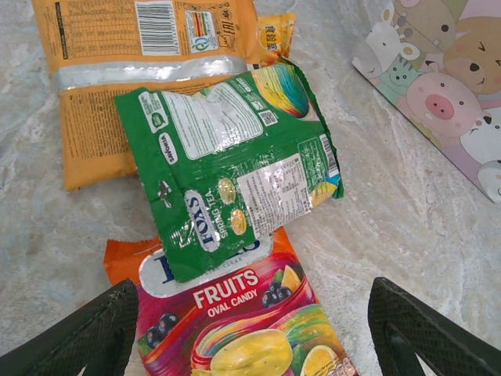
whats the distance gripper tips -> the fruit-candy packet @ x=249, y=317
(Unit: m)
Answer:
0.114
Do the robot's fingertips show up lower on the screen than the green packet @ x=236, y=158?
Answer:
yes
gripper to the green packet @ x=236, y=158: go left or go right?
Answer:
left
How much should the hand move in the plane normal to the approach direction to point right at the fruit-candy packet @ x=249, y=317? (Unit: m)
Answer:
0.002 to the left, then 0.092 down
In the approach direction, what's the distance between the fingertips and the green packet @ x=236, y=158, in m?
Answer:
0.130
